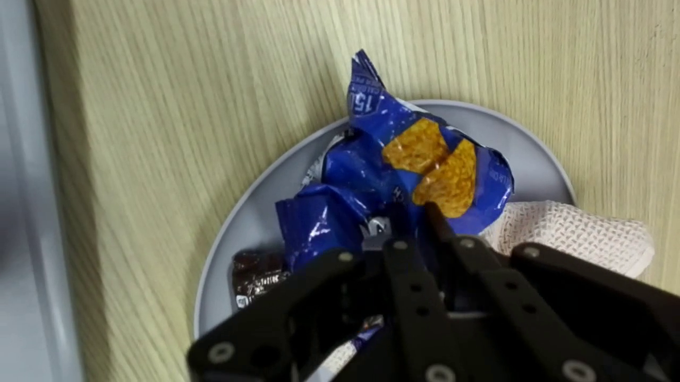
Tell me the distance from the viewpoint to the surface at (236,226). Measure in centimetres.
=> ~20.8 centimetres
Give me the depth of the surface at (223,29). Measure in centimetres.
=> ~18.9 centimetres
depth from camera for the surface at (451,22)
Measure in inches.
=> ~8.6 inches
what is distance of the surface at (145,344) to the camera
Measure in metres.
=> ~0.227 metres
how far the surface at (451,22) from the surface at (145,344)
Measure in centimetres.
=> ~25.7 centimetres
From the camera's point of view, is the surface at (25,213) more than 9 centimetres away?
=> yep
